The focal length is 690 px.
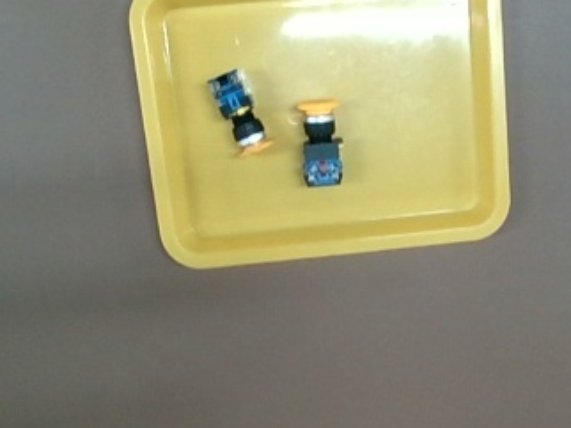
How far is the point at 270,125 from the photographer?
0.66 m

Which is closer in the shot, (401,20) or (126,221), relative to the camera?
(401,20)

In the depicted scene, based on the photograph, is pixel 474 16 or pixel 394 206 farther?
pixel 394 206

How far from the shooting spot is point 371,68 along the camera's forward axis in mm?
644

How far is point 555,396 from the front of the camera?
2.298 ft

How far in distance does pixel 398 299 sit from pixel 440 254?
0.06m

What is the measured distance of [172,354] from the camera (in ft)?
2.33

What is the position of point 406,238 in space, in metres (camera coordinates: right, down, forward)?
(0.117, 0.024, 0.650)

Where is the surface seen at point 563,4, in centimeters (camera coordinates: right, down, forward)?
(26.2, -19.8, 62.1)

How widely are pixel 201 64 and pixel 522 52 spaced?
0.996 feet

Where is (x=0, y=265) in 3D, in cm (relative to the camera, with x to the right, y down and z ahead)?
(-27.5, 5.0, 69.8)

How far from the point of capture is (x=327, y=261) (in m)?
0.68

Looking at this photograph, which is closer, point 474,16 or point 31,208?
point 474,16

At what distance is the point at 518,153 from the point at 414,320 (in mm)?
197

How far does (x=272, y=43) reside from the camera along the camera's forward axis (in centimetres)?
64.4

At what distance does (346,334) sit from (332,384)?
0.06 meters

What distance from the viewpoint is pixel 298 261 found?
68.4 centimetres

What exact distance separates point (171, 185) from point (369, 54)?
0.22 meters

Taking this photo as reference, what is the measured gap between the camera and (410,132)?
0.66m

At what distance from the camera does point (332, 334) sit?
0.70 metres

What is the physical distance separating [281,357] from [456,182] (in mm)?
251
